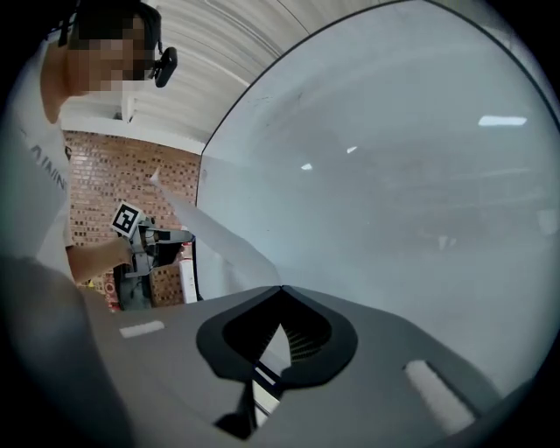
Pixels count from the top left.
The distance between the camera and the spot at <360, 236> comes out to 13.4 cm.
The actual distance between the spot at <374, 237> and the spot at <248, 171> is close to 28.6 cm.
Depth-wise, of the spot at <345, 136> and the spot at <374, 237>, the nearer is the spot at <374, 237>.
